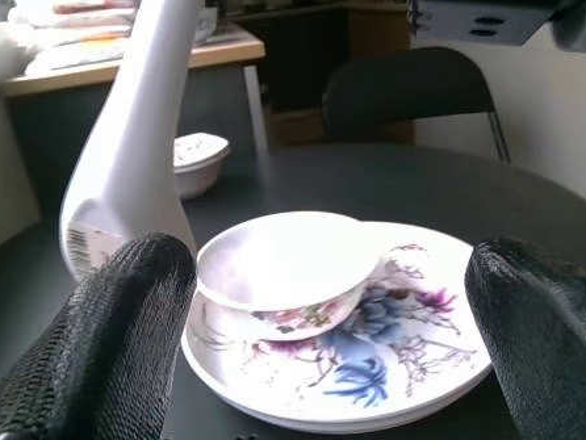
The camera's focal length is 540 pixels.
Tell me the distance between the camera and the floral plate located at (396, 344). Answer: 36 cm.
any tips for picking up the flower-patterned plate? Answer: Grip the rim gently, keep it level.
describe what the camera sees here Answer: A white bowl sits on a floral plate on a dark round table between two black gripper fingers, with a white robot arm part, another bowl, a counter and a black chair behind.
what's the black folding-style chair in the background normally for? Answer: It's normally used for sitting on.
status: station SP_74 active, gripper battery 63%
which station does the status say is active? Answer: The active station is SP_74.
How far away from the viewer does pixel (413, 413) sit? Answer: 28 cm.
Would you say the point located at (133, 146) is behind the bowl located at (289, 269), depth-wise, from the camera's view? Reply YES or NO. Answer: NO.
please estimate depth for pixel (158, 292) Answer: 8 cm.
